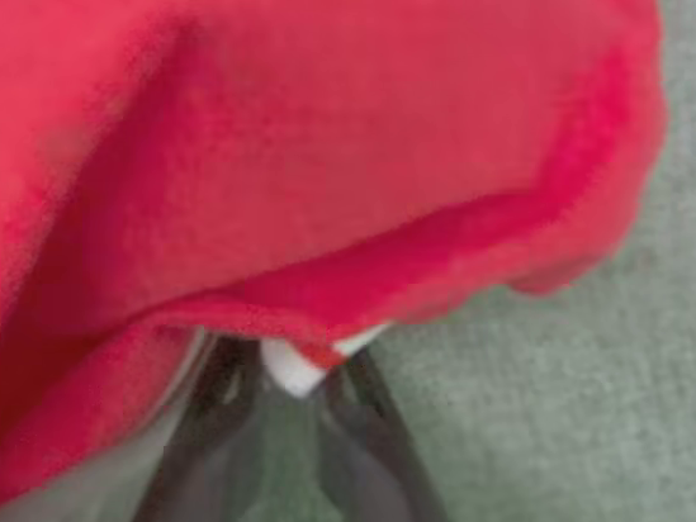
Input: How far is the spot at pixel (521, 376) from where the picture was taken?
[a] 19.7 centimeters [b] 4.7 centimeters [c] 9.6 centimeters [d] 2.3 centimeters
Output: c
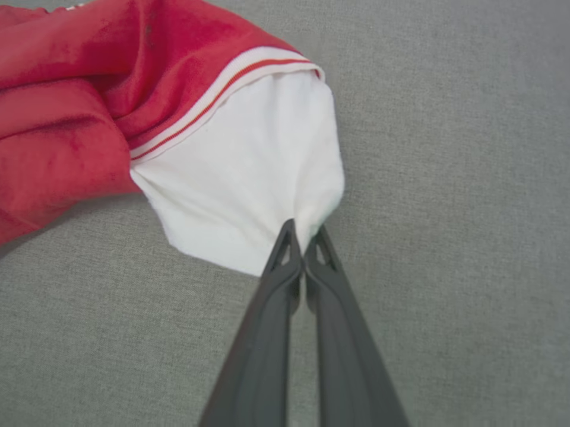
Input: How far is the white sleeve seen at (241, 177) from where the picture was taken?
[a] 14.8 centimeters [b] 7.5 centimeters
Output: a
